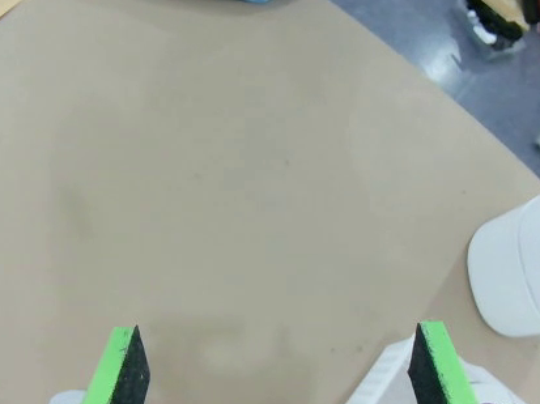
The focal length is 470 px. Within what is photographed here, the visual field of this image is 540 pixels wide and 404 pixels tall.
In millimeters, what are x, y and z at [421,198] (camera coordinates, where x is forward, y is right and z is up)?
(484, 160, 4)

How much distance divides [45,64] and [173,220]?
22.7 cm

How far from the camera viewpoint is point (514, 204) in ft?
1.649

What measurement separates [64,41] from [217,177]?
235 mm

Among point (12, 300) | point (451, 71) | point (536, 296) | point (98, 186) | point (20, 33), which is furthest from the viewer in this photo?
point (451, 71)

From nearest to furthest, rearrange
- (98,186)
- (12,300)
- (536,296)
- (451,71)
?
(536,296) → (12,300) → (98,186) → (451,71)

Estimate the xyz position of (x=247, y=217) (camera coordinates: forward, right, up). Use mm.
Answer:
(447, -21, -15)

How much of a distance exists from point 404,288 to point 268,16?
0.336m

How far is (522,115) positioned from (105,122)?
1719mm

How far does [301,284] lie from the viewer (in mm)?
436

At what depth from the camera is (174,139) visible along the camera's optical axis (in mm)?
458

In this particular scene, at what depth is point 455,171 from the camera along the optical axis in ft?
1.645

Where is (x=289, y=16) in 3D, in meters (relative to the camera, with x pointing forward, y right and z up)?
(0.527, 0.022, 0.217)

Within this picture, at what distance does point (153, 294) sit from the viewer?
1.349ft

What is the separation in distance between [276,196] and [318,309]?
0.114 m

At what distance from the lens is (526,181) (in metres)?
0.516

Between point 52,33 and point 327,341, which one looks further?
point 52,33

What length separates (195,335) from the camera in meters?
0.407

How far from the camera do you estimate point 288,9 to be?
52.9cm

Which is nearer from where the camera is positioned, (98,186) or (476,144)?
(98,186)

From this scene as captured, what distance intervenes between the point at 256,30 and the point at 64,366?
401 mm

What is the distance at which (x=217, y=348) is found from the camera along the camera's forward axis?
40.6cm

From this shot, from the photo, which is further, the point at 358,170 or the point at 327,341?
the point at 358,170
